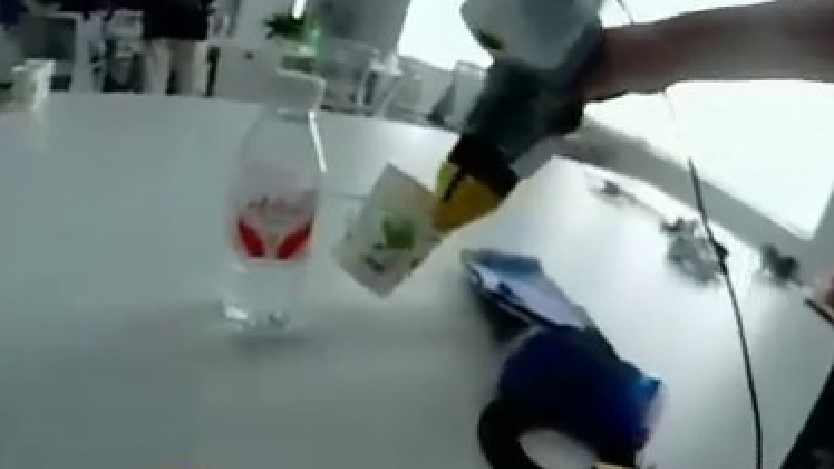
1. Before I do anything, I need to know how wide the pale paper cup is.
The pale paper cup: about 6.0 centimeters.
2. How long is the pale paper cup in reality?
close to 8.4 centimeters
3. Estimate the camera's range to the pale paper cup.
Estimated at 33.3 centimeters.
